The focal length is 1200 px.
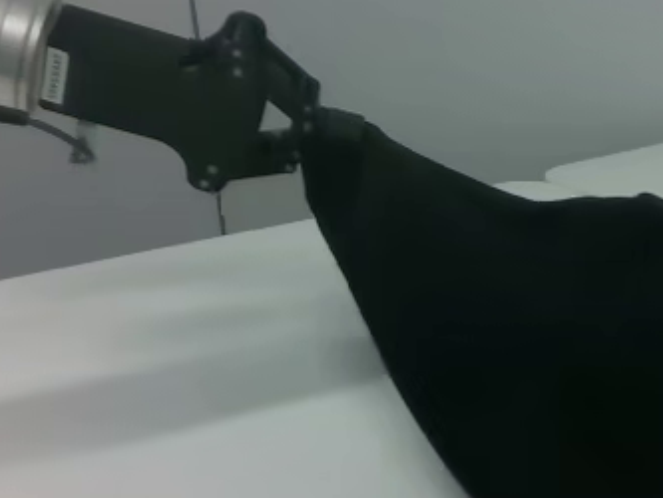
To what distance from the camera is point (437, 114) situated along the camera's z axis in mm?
933

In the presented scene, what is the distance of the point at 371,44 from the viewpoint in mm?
907

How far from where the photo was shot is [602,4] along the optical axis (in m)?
0.934

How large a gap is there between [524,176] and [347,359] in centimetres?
44.5

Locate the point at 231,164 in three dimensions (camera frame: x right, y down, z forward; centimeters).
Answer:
(-4.5, -3.8, 55.1)

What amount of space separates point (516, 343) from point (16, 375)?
240mm

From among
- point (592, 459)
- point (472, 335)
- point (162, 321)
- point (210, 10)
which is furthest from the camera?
point (210, 10)

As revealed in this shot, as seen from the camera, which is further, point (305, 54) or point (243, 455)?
point (305, 54)

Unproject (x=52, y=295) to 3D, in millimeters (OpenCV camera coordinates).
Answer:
(-155, 26, 699)

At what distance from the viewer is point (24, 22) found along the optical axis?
517mm

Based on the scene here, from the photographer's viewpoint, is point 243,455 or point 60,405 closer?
point 243,455

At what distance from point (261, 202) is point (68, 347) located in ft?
1.164

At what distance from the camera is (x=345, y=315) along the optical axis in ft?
2.017

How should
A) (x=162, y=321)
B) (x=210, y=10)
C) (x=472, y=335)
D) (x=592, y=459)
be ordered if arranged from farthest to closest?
(x=210, y=10)
(x=162, y=321)
(x=472, y=335)
(x=592, y=459)

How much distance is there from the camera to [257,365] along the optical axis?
564mm

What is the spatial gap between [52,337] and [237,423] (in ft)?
0.539

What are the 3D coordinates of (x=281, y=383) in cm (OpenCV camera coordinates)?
(-2.2, 5.9, 54.0)

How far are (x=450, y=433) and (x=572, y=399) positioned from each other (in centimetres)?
4.9

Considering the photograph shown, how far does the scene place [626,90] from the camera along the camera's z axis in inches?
37.77

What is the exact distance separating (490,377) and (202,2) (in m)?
0.473

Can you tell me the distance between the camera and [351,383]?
0.531 m

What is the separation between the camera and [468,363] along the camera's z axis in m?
0.502

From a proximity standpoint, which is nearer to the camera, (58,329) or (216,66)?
(216,66)
